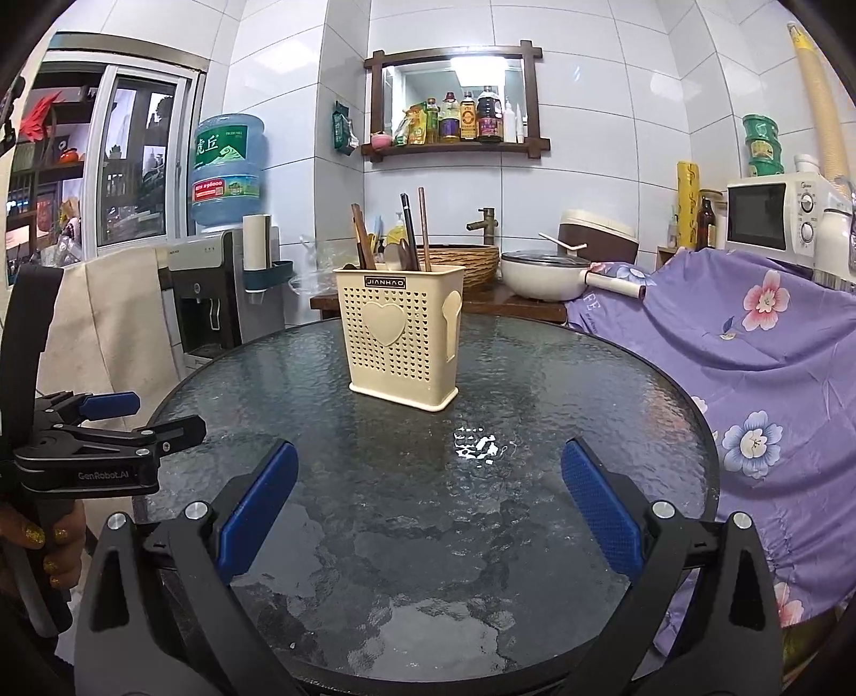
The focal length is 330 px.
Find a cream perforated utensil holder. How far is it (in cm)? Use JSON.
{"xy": [399, 317], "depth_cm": 34.5}
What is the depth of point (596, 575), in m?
0.155
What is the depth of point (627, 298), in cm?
76.0
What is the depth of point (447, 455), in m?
0.293
